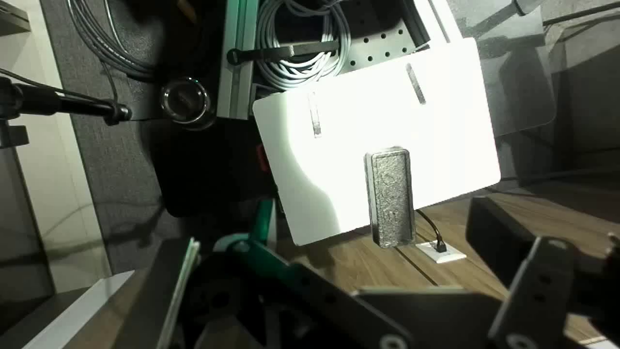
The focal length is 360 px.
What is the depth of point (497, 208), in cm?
14.2
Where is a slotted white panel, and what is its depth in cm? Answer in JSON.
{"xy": [455, 150], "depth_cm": 47.5}
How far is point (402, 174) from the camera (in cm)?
46.2
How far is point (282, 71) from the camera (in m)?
0.459
